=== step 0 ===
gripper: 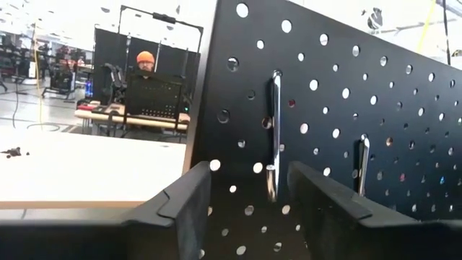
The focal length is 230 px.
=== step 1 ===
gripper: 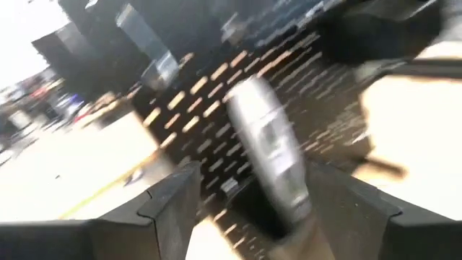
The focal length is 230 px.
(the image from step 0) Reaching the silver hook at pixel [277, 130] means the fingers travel 1 in to the right, 1 in up and 1 in forward.
